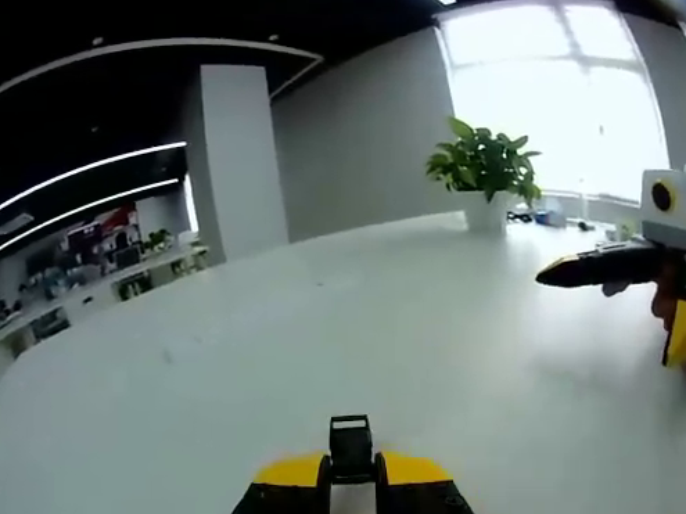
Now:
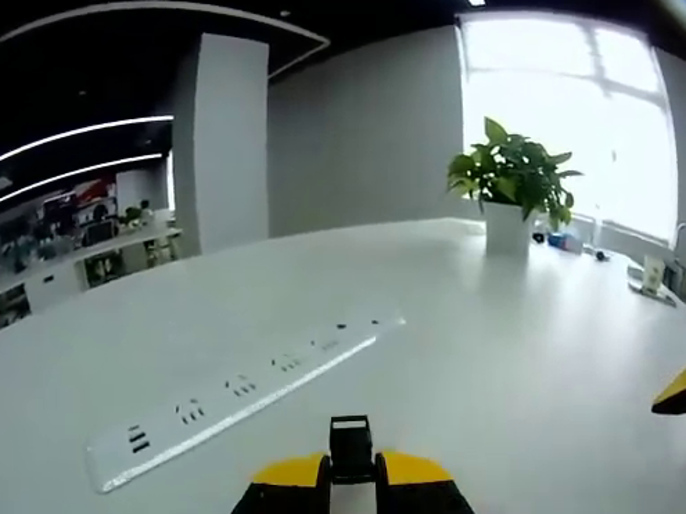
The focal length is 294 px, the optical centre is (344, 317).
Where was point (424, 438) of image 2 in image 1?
[349, 323]
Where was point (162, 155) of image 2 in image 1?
[179, 180]
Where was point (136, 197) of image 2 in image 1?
[157, 222]
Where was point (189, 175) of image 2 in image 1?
[207, 196]
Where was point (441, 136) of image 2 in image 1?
[434, 134]
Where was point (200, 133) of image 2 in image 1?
[213, 157]
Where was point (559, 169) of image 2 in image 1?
[519, 152]
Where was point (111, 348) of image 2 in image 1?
[172, 316]
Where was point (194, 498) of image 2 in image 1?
[227, 354]
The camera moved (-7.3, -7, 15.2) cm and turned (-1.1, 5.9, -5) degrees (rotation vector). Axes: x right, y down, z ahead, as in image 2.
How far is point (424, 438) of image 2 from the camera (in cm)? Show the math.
Same point in image 1: (349, 323)
Lens distortion: too large to triangulate
Estimated depth ≈ 15.4 cm
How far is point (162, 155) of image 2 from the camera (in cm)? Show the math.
Same point in image 1: (179, 180)
Lens distortion: too large to triangulate
Estimated depth ≈ 450.4 cm
